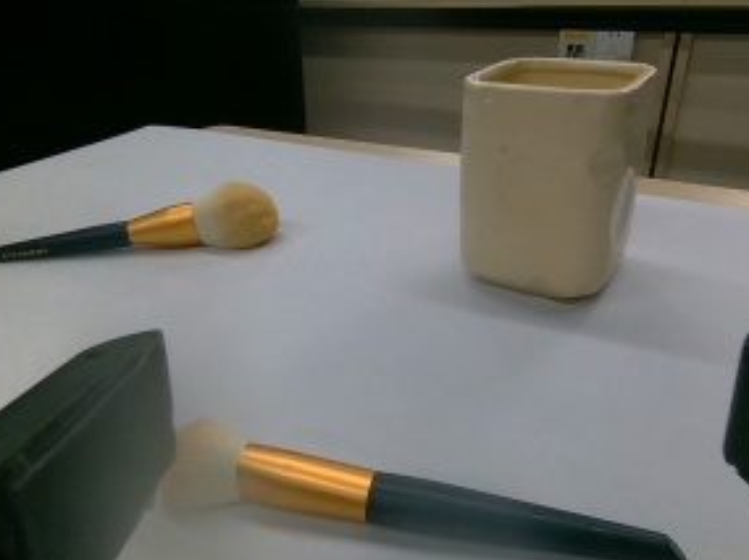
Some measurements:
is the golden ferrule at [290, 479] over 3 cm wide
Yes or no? No
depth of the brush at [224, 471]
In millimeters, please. 192 mm
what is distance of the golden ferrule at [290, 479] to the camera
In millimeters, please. 190 mm
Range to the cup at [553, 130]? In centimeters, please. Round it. 26 cm
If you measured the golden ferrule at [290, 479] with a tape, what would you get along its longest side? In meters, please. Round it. 0.04 m
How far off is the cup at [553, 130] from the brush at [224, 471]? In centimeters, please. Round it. 20 cm
